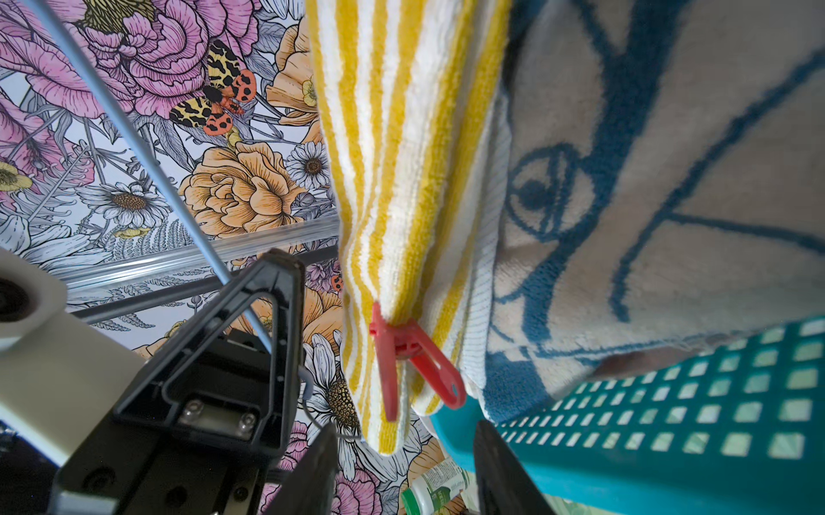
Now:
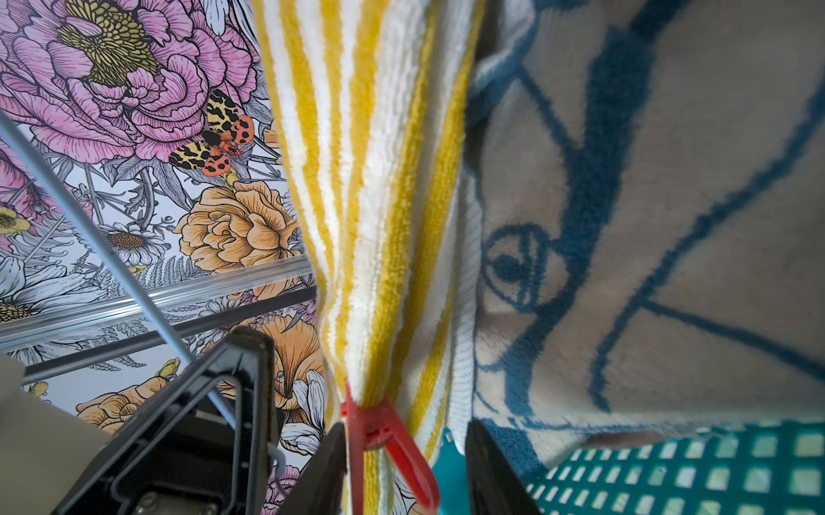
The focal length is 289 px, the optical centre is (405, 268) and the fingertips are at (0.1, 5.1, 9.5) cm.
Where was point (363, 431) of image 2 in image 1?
[393, 343]
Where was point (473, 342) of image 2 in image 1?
[493, 275]
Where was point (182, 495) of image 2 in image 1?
[223, 405]
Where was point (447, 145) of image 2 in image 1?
[491, 49]
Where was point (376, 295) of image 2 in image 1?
[415, 203]
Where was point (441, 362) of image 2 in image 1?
[461, 292]
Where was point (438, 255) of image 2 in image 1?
[469, 175]
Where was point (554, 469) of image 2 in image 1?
[559, 402]
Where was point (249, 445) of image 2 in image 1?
[284, 360]
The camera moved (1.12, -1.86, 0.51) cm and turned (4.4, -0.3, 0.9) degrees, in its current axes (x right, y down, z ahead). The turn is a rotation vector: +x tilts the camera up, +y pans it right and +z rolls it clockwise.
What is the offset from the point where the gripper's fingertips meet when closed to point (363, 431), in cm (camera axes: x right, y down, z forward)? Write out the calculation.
Same point in image 1: (393, 343)
Lens distortion: small, but non-square pixels can throw off triangulation
Depth by eye ≈ 9.3 cm
Right of the camera ≈ -1.3 cm
Down from the camera ≈ 4.9 cm
From the fingertips = (right, down, depth) − fingertips = (-1.3, 4.9, 9.3) − (0.1, 5.1, 9.5) = (-1.4, -0.2, -0.2) cm
Between the fingers? yes
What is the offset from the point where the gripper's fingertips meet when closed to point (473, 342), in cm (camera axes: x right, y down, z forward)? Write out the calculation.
Same point in image 1: (493, 275)
Lens distortion: small, but non-square pixels can throw off triangulation
Depth by eye ≈ 13.2 cm
Right of the camera ≈ 3.1 cm
Down from the camera ≈ 3.1 cm
From the fingertips = (right, down, depth) − fingertips = (3.1, 3.1, 13.2) − (0.1, 5.1, 9.5) = (3.0, -2.0, 3.7) cm
Between the fingers? no
